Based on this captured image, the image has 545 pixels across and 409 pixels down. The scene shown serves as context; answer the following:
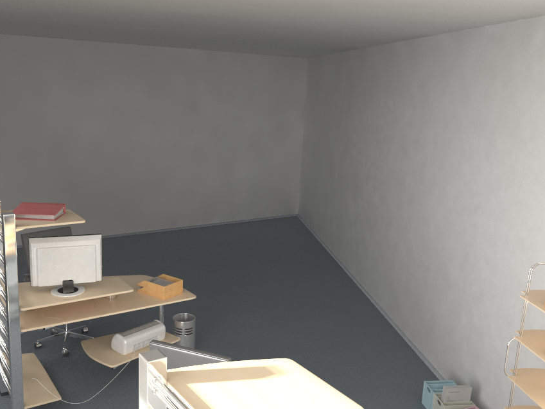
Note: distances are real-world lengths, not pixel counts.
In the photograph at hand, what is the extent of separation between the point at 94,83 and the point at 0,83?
4.29 ft

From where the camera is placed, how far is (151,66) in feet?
29.1

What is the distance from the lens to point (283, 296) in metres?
6.84

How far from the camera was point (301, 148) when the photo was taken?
10950 mm

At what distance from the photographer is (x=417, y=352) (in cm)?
554

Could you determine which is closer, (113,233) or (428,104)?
(428,104)

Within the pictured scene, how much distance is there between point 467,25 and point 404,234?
89.2 inches

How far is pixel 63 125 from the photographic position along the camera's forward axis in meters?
8.24

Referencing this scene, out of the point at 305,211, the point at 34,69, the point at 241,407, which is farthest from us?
the point at 305,211

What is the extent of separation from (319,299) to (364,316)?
0.64 metres

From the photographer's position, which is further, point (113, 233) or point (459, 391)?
point (113, 233)

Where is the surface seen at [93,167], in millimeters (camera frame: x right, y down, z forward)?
(-2741, -560, 8628)

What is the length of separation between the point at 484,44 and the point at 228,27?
230cm

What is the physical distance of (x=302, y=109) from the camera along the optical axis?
35.4 feet

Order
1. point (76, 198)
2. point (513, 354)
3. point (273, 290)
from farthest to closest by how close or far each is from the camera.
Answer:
point (76, 198) > point (273, 290) > point (513, 354)

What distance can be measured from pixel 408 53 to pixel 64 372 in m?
4.52

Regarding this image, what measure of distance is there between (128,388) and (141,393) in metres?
2.91

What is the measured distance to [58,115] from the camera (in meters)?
8.18

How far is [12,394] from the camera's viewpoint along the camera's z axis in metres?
3.97

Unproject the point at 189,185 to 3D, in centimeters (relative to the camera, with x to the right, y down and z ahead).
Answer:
(-141, -33, 967)

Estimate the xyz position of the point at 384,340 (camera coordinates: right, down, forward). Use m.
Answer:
(1.13, 1.38, 5.79)

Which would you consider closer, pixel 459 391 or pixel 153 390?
pixel 153 390

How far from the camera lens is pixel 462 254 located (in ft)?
15.6
